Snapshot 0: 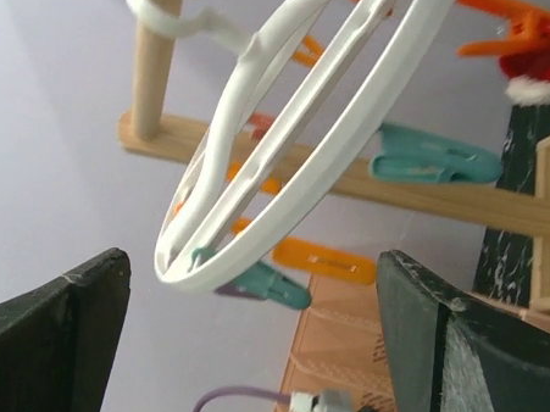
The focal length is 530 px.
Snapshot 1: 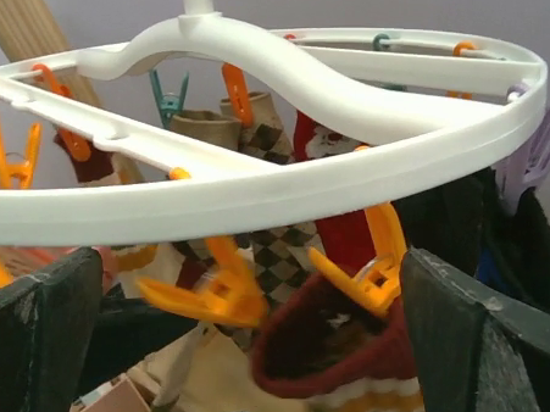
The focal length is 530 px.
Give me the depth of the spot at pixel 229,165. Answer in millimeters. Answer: 176
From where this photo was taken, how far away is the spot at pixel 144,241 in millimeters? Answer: 154
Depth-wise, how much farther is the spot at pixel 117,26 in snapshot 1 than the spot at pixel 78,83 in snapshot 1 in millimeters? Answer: 316
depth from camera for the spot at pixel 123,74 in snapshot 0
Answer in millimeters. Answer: 793
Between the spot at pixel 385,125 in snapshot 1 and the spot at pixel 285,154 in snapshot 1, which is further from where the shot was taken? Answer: spot at pixel 285,154 in snapshot 1
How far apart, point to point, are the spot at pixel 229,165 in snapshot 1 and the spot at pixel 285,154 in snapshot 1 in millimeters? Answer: 310
